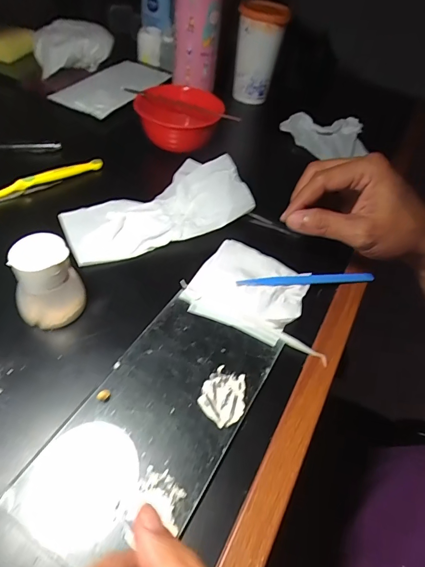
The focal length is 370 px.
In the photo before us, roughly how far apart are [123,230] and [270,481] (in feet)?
0.85

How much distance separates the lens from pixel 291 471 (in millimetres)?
246

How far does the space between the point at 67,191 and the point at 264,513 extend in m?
0.37

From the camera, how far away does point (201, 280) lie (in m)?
0.35

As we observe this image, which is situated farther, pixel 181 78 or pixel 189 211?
pixel 181 78

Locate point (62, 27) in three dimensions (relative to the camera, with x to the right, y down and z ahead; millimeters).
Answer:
(-248, -422, 617)

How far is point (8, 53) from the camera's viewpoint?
0.60 meters

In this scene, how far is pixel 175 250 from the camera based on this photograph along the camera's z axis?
0.37 meters

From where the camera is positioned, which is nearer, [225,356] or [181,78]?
[225,356]

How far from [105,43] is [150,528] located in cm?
70.1

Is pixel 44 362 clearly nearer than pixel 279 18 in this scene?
Yes

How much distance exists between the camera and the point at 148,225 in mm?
380

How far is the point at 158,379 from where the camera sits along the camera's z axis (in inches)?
10.96

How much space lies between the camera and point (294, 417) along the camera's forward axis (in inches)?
10.69

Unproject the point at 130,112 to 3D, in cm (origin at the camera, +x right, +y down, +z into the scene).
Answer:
(-10.4, -21.8, 47.6)

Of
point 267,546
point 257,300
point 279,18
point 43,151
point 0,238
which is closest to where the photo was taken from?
point 267,546

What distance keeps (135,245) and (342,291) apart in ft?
0.68

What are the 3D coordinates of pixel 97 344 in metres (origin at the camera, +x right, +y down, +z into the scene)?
(-0.092, 0.049, 0.300)

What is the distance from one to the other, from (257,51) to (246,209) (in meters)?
0.31

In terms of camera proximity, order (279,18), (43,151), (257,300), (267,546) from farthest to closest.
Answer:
(279,18) > (43,151) > (257,300) > (267,546)

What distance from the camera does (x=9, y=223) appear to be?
391 mm

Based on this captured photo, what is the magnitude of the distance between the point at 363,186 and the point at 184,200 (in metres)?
0.18

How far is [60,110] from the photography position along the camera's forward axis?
528 mm
